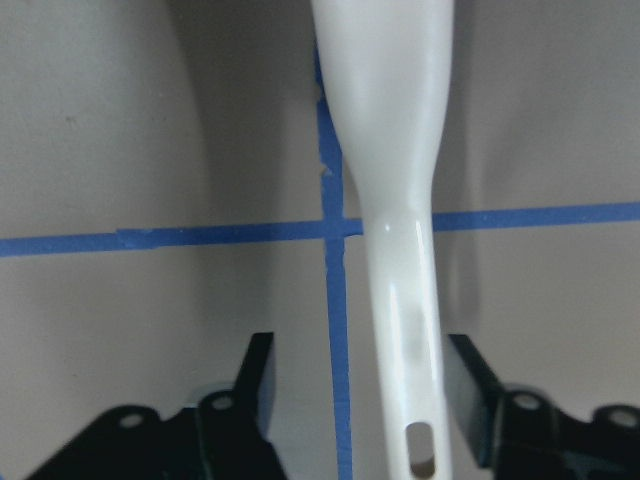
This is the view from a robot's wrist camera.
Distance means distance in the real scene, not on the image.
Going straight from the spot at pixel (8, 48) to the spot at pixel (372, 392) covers 24.3 cm.
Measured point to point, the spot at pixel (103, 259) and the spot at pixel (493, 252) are 19.1 cm apart.
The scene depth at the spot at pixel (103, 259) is 22.8 cm.
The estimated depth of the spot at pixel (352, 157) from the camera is 16.2 cm.
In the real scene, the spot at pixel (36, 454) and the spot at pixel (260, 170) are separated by 25.0 cm, point to point.
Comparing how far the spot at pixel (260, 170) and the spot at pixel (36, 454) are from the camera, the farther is the spot at pixel (36, 454).
